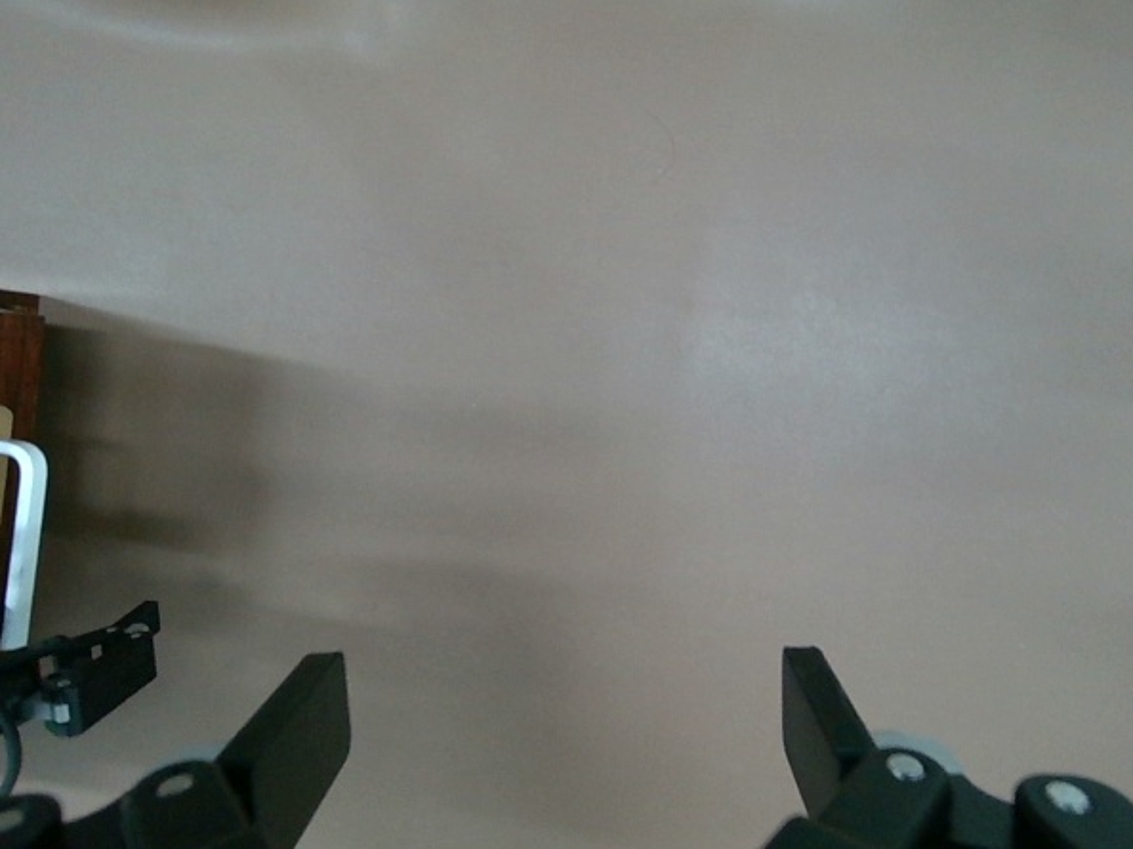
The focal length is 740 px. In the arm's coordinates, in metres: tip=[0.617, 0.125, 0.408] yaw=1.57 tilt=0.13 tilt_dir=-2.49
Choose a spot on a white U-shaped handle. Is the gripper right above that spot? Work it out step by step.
White U-shaped handle: at (31, 462)
Going straight down, the gripper lands at: (638, 463)
Gap right in the picture ≈ -0.294 m
Gap up in the picture ≈ 0.026 m
Picture right, in the arm's axes = (cos(yaw), sin(yaw)) = (cos(1.57), sin(1.57)) = (0.001, 1.000)
Picture up, in the arm's axes = (-sin(yaw), cos(yaw)) = (-1.000, 0.001)
Move = gap right * picture right + gap up * picture up = -0.294 * (0.001, 1.000) + 0.026 * (-1.000, 0.001) = (-0.026, -0.294) m
Goal = tip + move = (0.617, 0.125) + (-0.026, -0.294) = (0.591, -0.169) m
Distance to move = sqrt((-0.026)^2 + (-0.294)^2) = 0.295 m
Lined up (within 0.02 m)? 0.295 >= 0.02, so no
